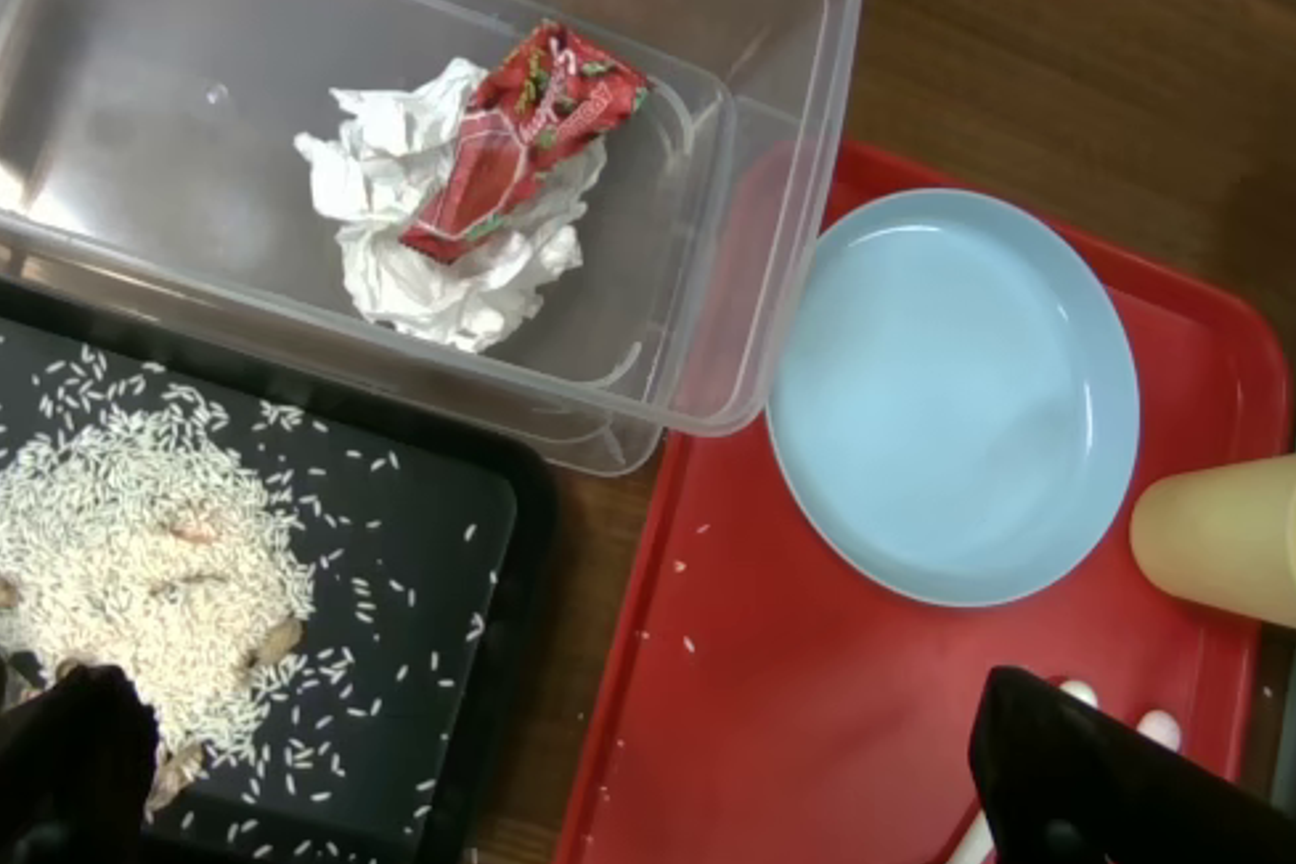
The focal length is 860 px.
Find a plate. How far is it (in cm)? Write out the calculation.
Pixel: (952, 406)
Endpoints: (901, 592), (1021, 213)
Size in the image = sqrt((1021 - 901)^2 + (592 - 213)^2) = 398 px
Actual size: about 18.4 cm
Depth = focal length * actual size / size in the image = 860 * 18.4 / 398 = 39.8 cm
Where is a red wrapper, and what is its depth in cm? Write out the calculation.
Pixel: (557, 96)
Endpoints: (470, 100), (541, 179)
Size in the image = sqrt((541 - 470)^2 + (179 - 100)^2) = 106 px
Actual size: about 4.1 cm
Depth = focal length * actual size / size in the image = 860 * 4.1 / 106 = 33.3 cm
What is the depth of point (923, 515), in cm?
38.5
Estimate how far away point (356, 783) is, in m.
0.33
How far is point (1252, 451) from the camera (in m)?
0.42
